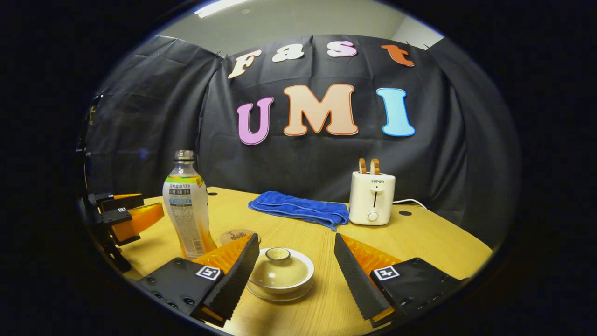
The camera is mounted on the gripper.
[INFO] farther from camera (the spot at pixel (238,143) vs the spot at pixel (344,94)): The spot at pixel (238,143).
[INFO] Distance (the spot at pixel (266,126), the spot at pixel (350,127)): 44.5 cm.
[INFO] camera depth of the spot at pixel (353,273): 7.8 cm.
